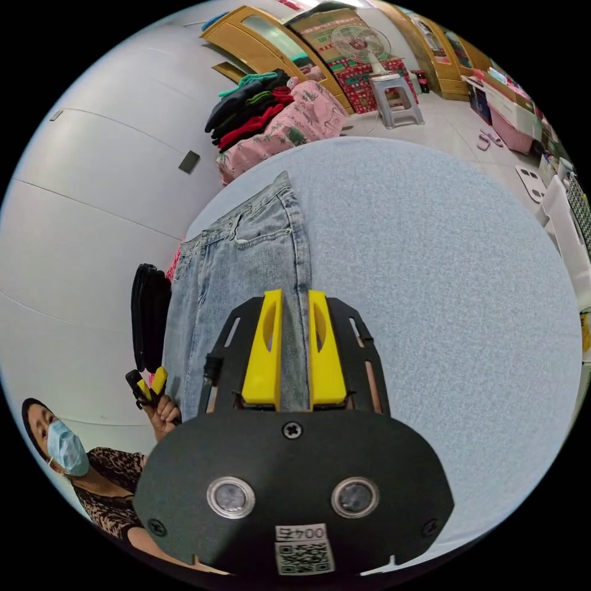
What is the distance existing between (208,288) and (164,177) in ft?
3.282

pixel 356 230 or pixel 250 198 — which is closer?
pixel 356 230

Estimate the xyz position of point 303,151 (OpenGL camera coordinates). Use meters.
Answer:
(0.015, 0.278, -0.248)

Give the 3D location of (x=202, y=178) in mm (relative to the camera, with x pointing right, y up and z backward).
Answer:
(-618, 817, -874)

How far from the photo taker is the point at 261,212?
25.6 cm

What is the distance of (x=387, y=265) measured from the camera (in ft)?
0.466

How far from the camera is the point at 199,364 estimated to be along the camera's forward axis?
27.6cm

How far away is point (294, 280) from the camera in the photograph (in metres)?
0.181

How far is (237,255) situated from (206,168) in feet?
3.822

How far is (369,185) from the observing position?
6.39 inches

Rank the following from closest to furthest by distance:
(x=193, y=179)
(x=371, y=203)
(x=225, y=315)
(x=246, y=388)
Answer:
(x=246, y=388), (x=371, y=203), (x=225, y=315), (x=193, y=179)

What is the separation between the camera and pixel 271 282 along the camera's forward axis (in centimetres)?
19.9

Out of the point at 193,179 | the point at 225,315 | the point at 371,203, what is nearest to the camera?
the point at 371,203

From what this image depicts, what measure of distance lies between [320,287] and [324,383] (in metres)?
0.124

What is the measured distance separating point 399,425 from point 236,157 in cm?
120.7

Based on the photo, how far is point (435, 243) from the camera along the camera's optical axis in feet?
0.384

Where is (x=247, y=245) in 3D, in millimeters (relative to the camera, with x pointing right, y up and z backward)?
(-69, 80, -237)

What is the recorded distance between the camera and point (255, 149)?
0.710 meters

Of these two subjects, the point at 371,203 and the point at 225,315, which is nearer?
the point at 371,203

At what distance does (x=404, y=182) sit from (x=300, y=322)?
192 mm

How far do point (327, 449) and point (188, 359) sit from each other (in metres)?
0.350

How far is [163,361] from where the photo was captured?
0.477m

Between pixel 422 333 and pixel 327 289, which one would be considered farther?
pixel 327 289
